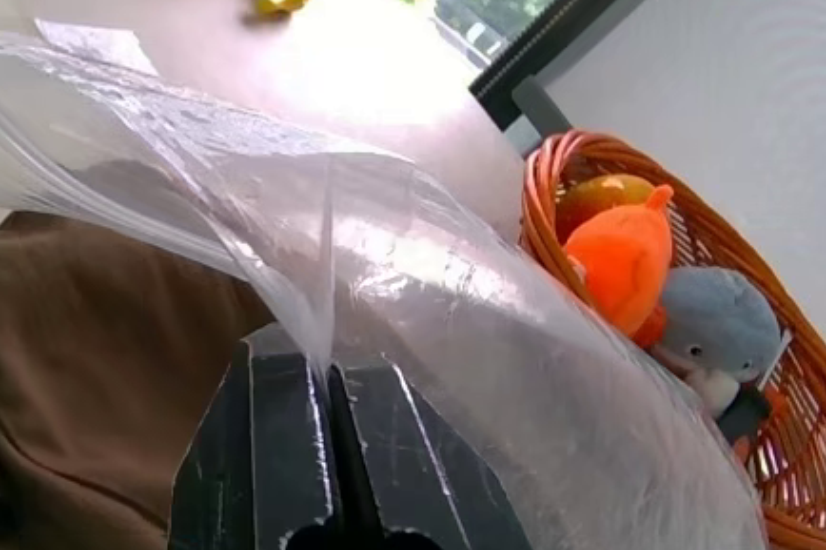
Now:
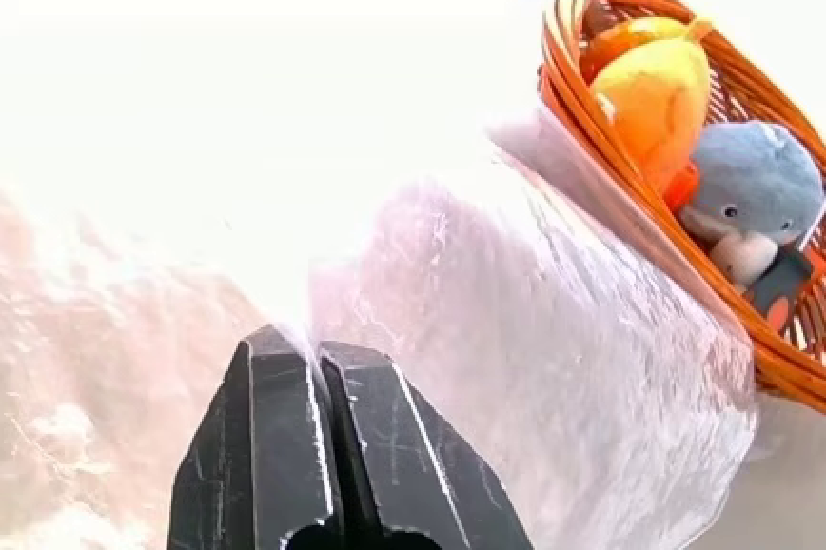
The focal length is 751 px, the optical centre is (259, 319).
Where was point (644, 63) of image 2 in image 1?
[612, 228]
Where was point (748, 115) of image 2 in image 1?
[713, 257]
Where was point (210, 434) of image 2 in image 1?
on the gripper
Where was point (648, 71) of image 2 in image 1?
[615, 236]
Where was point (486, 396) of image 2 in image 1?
out of view
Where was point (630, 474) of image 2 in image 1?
out of view
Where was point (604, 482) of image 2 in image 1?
out of view
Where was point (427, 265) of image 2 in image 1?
hidden
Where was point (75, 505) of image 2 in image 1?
out of view
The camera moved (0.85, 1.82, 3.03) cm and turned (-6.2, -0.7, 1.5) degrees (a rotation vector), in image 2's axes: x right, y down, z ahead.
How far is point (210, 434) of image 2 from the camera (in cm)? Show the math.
Same point in image 1: it moves with the camera, so can't triangulate
Estimated depth ≈ 7.7 cm
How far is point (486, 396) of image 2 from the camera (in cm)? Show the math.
Same point in image 1: out of view, so can't triangulate
Estimated depth ≈ 17.4 cm
